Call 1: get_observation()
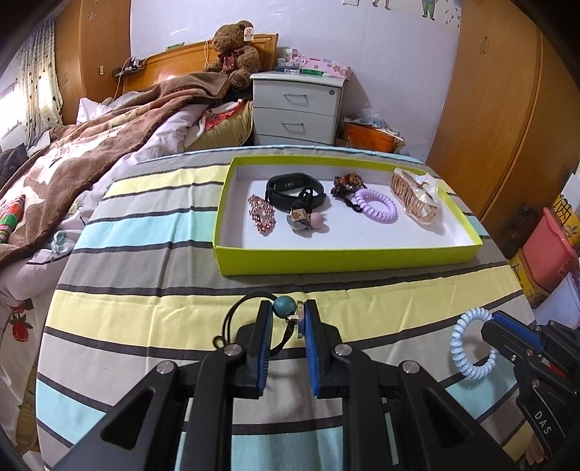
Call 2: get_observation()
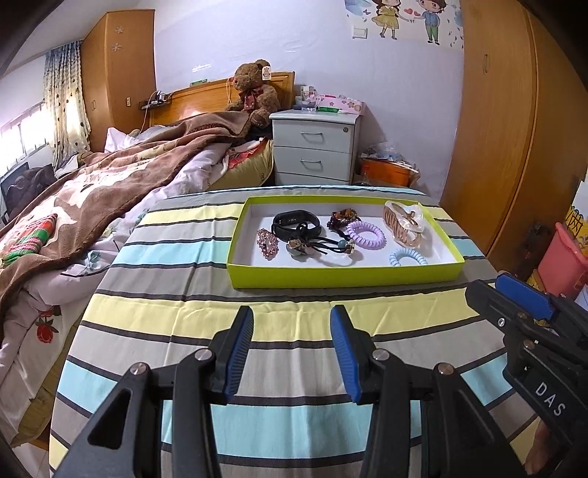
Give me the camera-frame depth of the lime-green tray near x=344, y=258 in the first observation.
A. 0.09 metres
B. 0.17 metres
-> B
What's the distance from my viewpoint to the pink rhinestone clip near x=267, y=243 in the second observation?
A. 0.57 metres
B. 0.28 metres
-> B
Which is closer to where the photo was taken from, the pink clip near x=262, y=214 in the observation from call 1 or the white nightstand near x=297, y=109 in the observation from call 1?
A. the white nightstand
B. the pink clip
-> B
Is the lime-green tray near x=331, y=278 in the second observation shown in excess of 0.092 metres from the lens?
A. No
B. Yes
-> B
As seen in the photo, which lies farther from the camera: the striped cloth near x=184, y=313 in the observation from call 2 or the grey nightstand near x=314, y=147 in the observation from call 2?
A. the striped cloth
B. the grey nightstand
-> B
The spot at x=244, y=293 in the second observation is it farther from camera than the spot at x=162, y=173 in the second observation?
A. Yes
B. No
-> B
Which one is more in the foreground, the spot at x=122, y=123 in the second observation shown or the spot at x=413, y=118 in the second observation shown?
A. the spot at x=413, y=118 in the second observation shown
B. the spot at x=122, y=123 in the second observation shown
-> A
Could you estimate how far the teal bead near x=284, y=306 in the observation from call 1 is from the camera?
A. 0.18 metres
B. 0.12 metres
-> B
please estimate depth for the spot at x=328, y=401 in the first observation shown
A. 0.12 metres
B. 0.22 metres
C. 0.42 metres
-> A
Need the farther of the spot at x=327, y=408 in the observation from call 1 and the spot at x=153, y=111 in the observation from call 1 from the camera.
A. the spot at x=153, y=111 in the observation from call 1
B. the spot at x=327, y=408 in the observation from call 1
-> A
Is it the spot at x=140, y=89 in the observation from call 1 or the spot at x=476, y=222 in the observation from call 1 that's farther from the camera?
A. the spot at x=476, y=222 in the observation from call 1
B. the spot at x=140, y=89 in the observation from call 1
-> B
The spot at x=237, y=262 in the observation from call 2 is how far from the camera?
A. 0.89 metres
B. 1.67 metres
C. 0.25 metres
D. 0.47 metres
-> C
